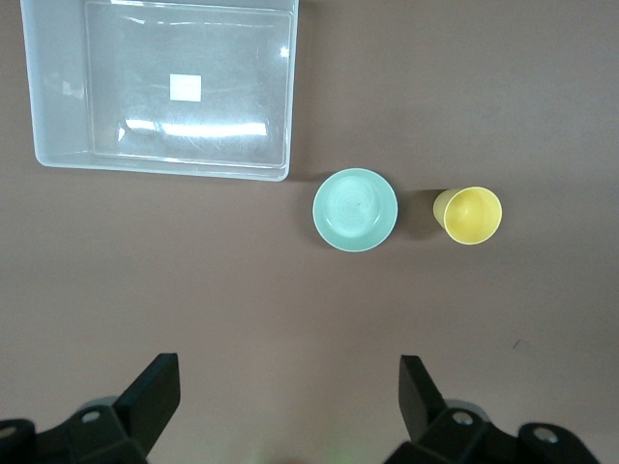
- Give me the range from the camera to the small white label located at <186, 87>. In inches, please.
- 21.3 in
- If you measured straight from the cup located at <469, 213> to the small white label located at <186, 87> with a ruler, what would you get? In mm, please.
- 457 mm
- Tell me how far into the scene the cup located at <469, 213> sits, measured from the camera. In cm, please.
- 56.1 cm
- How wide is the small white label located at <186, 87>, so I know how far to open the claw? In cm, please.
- 4.4 cm
